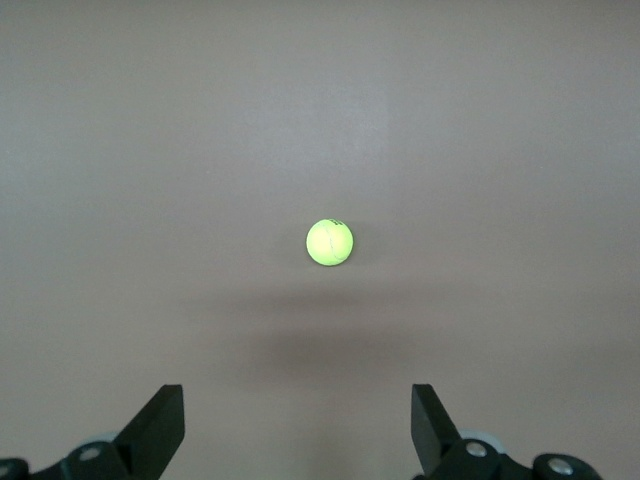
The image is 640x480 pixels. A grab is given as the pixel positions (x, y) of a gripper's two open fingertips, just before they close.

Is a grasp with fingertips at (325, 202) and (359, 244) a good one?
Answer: No

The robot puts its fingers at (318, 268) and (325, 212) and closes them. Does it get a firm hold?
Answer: Yes

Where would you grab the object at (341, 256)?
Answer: [[300, 238], [358, 245]]

